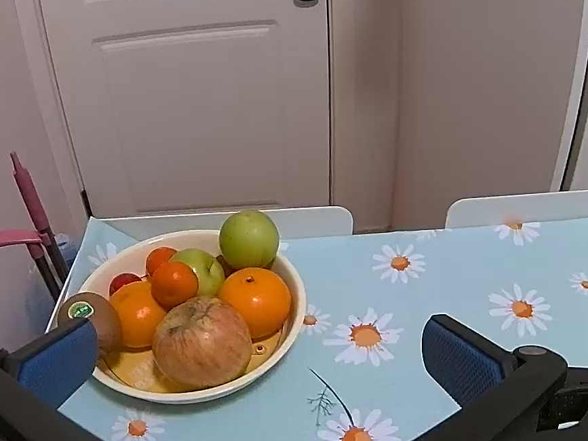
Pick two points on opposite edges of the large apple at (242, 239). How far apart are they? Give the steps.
Physical span ≈ 5.2 cm
Edges: (219, 241), (278, 237)
Span in the image = sqrt((278 - 219)^2 + (241 - 237)^2) = 59 px
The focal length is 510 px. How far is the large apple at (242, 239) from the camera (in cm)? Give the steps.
Distance = focal length * physical span / span in the image = 510 * 5.2 / 59 = 44.9 cm
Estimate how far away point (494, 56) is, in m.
0.729
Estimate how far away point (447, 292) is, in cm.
45.6
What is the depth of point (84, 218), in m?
1.574
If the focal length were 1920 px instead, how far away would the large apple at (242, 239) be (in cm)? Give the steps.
Distance = focal length * physical span / span in the image = 1920 * 5.2 / 59 = 169.2 cm
